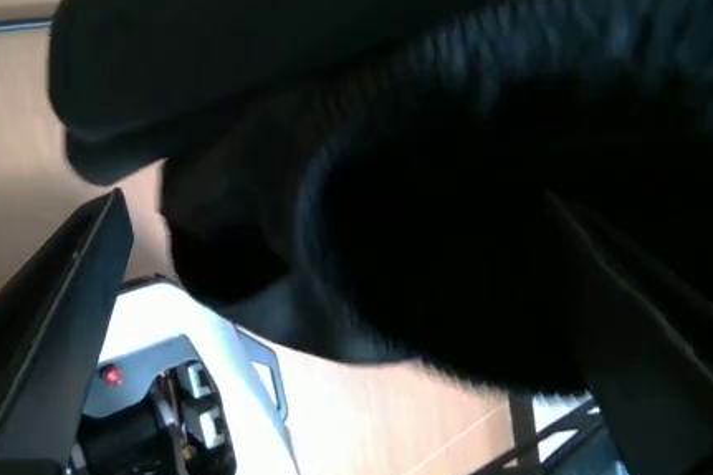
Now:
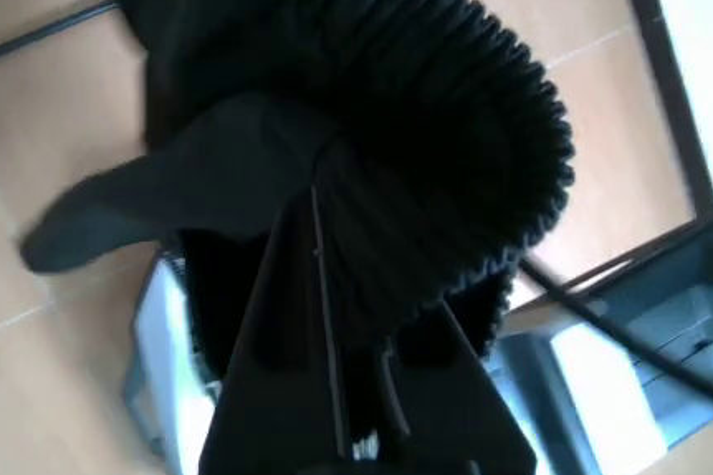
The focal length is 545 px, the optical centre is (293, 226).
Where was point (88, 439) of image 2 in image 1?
out of view
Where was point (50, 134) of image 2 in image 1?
out of view
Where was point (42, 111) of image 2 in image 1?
out of view
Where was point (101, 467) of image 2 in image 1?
out of view
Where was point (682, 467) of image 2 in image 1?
out of view
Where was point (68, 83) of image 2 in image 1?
out of view
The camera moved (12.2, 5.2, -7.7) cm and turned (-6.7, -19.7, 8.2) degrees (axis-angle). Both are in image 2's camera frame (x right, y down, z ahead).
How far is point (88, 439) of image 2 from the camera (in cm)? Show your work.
Match in image 1: out of view, so can't triangulate
Depth by eye ≈ 118.2 cm
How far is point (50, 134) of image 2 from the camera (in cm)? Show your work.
Match in image 1: out of view, so can't triangulate
Depth by eye ≈ 113.2 cm
